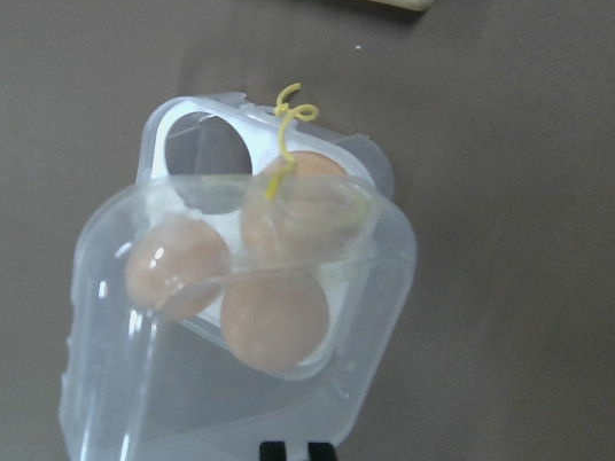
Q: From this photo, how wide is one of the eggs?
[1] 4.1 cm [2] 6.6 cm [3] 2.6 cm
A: 1
